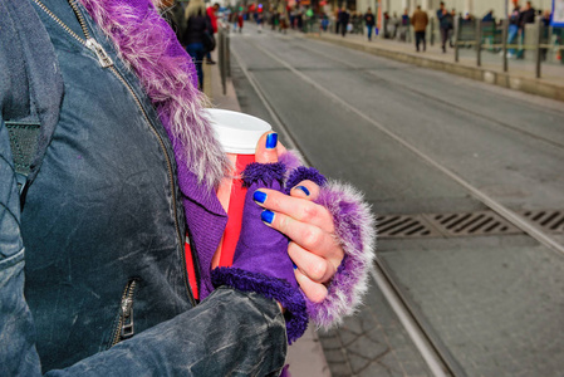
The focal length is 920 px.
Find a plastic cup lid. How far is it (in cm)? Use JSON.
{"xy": [238, 131], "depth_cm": 107.3}
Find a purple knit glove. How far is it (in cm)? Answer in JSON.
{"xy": [265, 254], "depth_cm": 100.7}
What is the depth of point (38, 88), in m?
0.806
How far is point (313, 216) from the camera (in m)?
1.023
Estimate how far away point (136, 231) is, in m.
0.885
